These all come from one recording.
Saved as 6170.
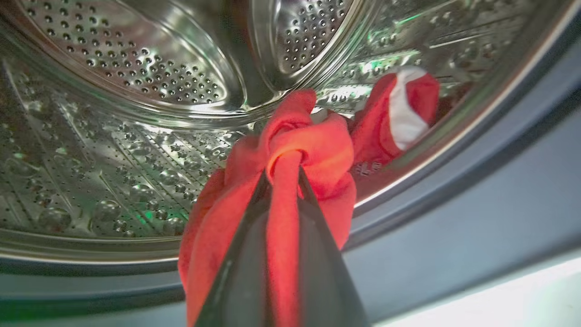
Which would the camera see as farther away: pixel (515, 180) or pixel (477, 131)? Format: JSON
{"value": "pixel (477, 131)"}

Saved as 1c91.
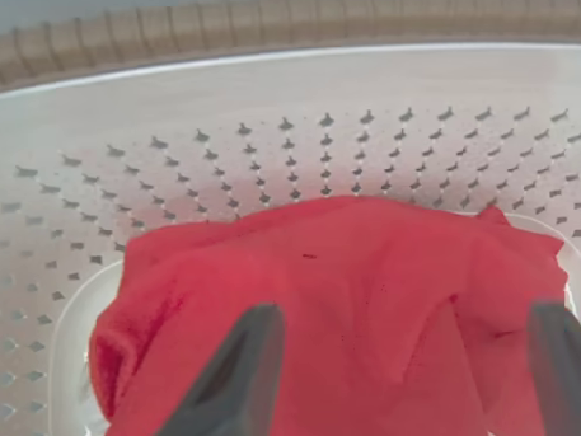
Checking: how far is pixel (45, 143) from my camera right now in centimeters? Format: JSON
{"value_cm": 19.3}

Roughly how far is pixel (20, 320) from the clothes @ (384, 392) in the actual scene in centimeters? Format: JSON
{"value_cm": 13.0}

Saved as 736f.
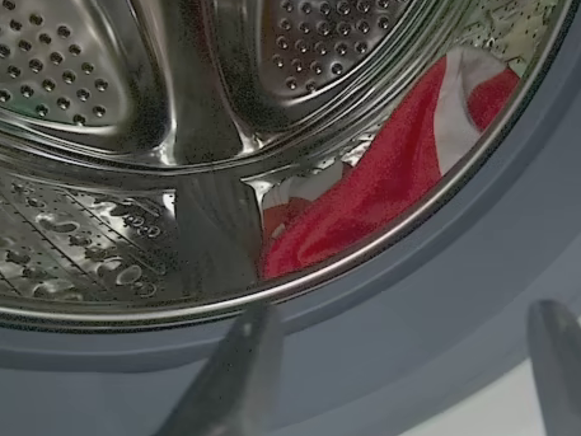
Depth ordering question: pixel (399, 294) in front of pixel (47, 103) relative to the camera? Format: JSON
{"value": true}

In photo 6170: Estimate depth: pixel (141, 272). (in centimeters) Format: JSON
{"value_cm": 15.3}

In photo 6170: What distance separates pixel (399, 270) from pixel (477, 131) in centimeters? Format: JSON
{"value_cm": 12.3}

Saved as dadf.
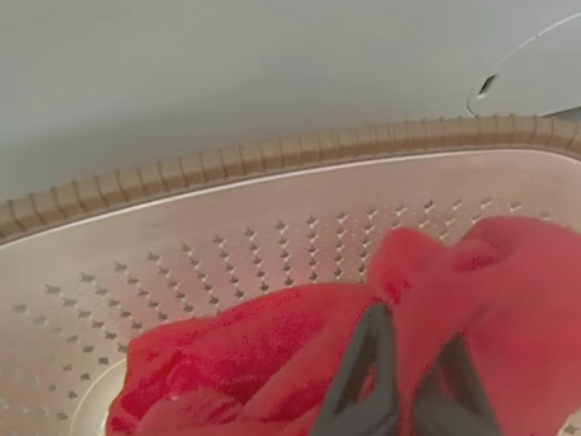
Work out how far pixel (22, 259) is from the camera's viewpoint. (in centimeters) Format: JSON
{"value_cm": 23.6}

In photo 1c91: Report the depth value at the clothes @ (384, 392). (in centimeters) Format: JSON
{"value_cm": 19.2}

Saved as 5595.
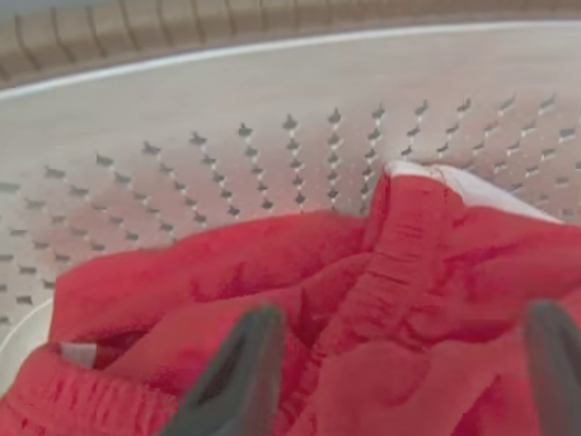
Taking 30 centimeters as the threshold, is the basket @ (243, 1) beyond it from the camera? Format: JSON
{"value": false}

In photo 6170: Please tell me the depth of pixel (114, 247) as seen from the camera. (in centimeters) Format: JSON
{"value_cm": 15.2}

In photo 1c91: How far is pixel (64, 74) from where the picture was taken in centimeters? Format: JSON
{"value_cm": 17.3}

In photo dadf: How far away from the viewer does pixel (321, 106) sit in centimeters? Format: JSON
{"value_cm": 27.6}

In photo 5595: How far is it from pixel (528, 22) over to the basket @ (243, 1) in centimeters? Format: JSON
{"value_cm": 6.5}

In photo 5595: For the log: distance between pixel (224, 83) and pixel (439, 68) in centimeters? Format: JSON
{"value_cm": 5.4}

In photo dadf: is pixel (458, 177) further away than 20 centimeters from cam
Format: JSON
{"value": true}

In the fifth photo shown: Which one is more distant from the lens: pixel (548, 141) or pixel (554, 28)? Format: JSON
{"value": "pixel (548, 141)"}

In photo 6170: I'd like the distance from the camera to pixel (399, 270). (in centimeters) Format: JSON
{"value_cm": 16.6}

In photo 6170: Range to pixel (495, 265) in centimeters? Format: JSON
{"value_cm": 13.5}

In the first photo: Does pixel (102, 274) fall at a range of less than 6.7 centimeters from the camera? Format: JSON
{"value": false}

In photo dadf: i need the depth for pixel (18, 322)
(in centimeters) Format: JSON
{"value_cm": 25.3}

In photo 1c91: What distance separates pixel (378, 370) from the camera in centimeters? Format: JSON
{"value_cm": 19.5}

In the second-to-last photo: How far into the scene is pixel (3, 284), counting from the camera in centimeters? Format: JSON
{"value_cm": 23.8}

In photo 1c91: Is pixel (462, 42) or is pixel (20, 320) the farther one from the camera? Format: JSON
{"value": "pixel (20, 320)"}

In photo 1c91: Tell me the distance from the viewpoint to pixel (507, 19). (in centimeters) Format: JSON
{"value_cm": 15.9}

